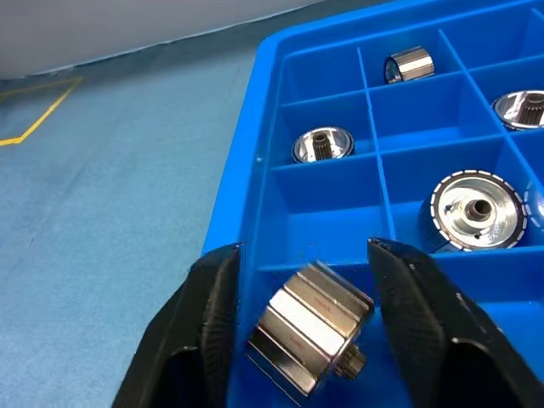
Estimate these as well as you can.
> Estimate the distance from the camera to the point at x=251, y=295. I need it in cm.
~12.1 centimeters
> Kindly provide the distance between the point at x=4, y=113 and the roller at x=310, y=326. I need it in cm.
~68.4 centimeters
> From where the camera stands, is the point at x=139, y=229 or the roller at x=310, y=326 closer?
the roller at x=310, y=326
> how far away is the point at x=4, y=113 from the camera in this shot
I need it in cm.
~56.1 centimeters
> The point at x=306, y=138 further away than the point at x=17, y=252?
no
